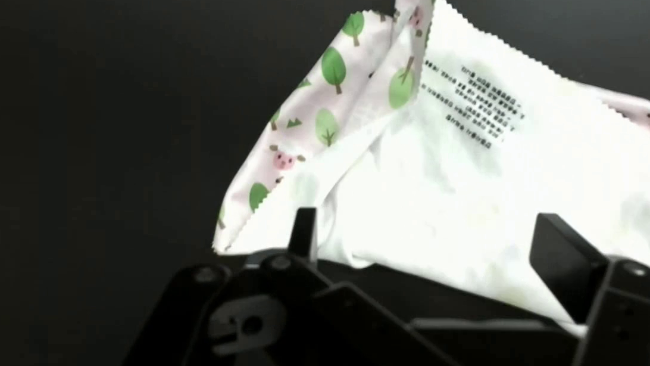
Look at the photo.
Of the white cloth at (468, 195) and the surface at (154, 273), the camera is farther from the surface at (154, 273).
The distance between the lens and the surface at (151, 68) is 264 millimeters.
Looking through the camera, the surface at (384, 235) is about 223 millimeters away.
The real-world distance between the white cloth at (468, 195) and the surface at (384, 235) is approximately 46 millimeters.
The straight-line distance between the surface at (330, 64) and the surface at (211, 161) is 88 millimeters.
The direct distance between the surface at (151, 68) and the surface at (456, 110) works out to 178 millimeters.
